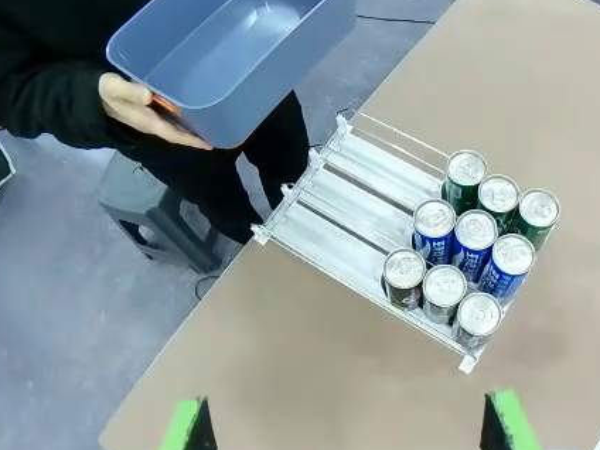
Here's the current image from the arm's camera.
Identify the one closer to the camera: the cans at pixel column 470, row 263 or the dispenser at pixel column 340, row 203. Pretty sure it's the cans.
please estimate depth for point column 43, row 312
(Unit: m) 1.886 meters, roughly.
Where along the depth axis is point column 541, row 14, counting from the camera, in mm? Close to 852 millimeters.
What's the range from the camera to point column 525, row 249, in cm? Point column 525, row 249 sits about 55.1 centimeters away.
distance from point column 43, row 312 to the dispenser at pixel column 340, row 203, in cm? roughly 161.8 centimeters
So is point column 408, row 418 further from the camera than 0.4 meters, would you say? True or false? true
